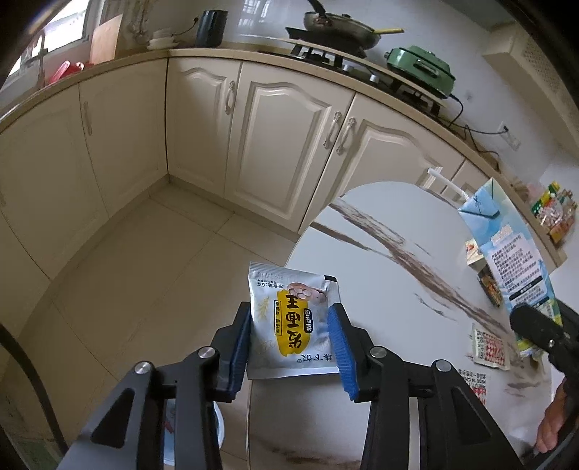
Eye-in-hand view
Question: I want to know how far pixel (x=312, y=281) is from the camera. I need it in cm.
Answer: 12.7 centimetres

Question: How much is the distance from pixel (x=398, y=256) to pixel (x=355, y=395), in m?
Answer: 0.154 metres

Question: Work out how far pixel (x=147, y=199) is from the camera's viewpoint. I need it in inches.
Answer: 40.9 inches

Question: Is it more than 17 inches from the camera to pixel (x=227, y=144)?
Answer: Yep

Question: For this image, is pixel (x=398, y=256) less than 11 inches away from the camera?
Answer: Yep

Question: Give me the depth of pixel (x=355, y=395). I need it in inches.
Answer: 2.5 inches

